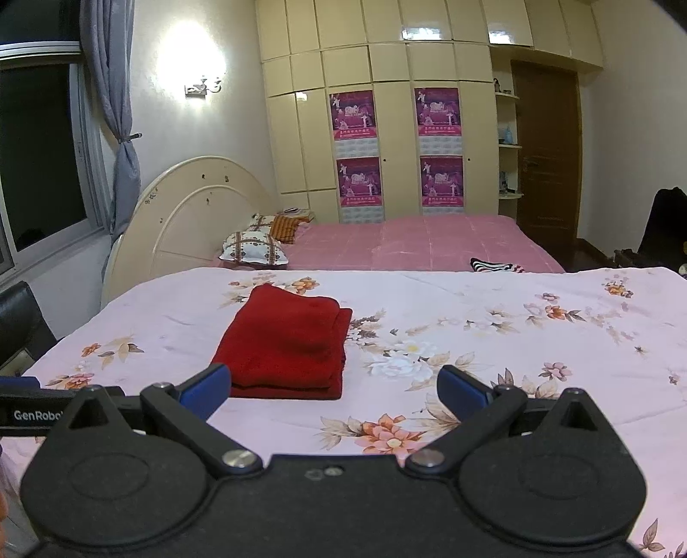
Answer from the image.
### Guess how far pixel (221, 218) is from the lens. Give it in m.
1.967 metres.

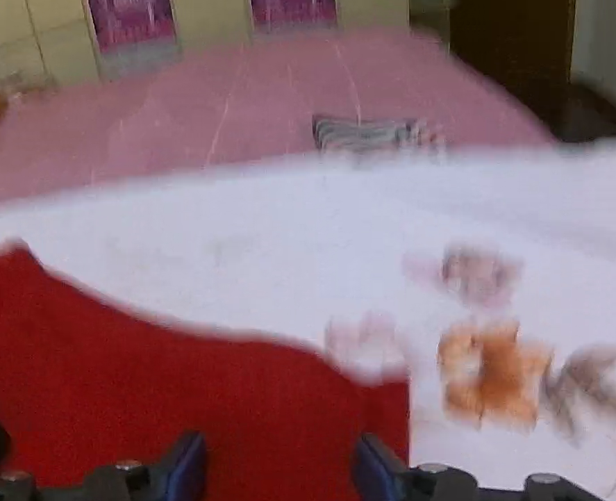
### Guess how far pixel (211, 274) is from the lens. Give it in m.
0.278 metres.

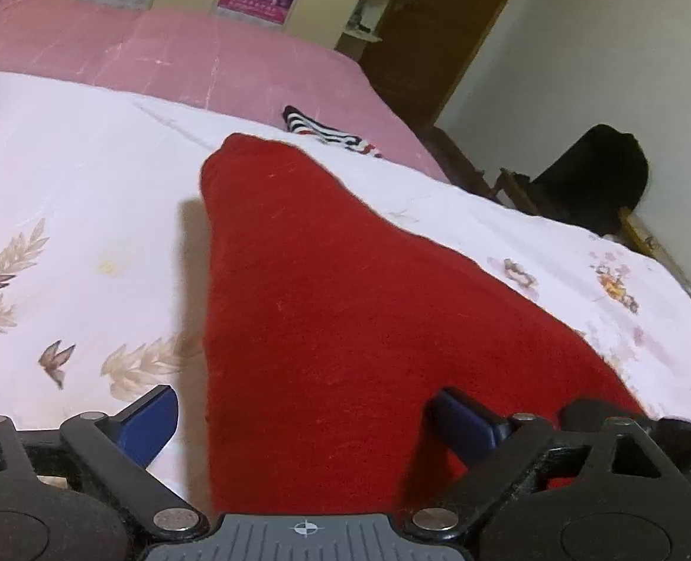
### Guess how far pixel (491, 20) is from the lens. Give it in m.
2.853 metres.

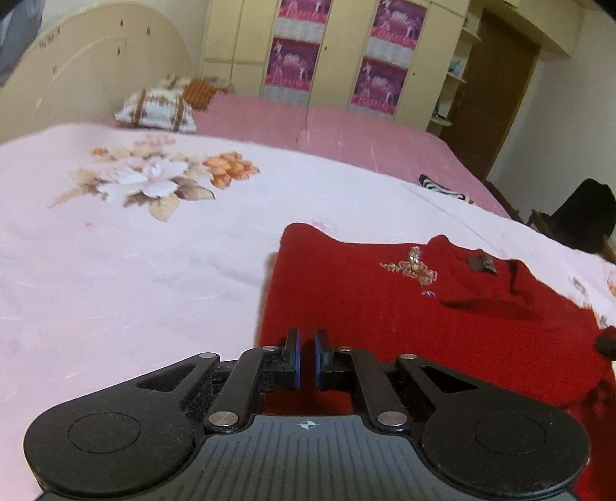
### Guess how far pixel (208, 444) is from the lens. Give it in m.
0.051 metres.

